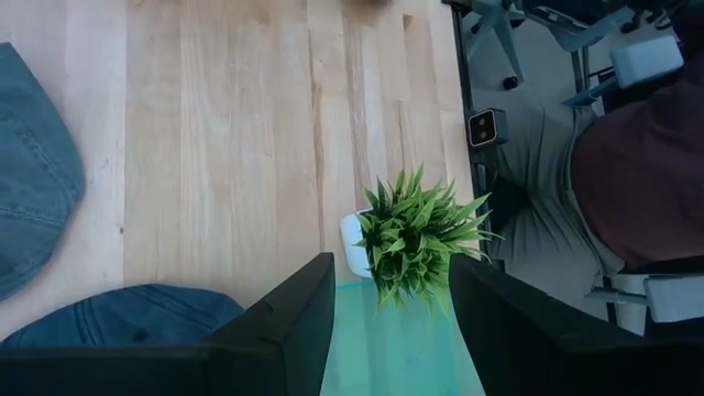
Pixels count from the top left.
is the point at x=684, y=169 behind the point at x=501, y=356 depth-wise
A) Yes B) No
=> A
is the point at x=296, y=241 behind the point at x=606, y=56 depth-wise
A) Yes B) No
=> B
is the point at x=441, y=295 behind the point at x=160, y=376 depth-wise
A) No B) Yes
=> B
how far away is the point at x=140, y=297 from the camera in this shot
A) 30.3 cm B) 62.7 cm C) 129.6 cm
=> A
